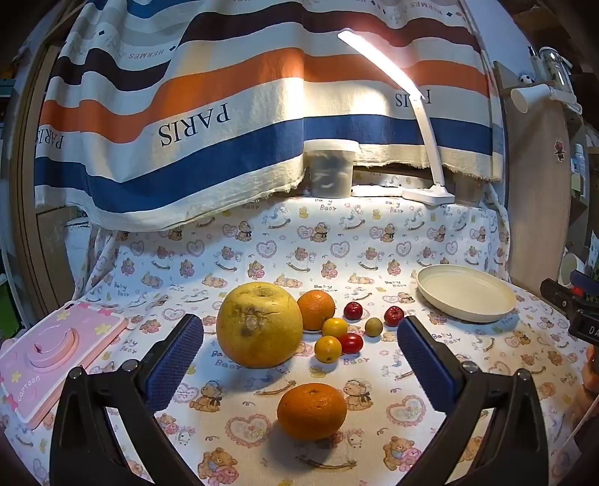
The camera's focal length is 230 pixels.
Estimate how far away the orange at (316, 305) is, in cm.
27.7
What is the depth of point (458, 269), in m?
0.38
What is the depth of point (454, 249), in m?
0.43
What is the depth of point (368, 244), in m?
0.41
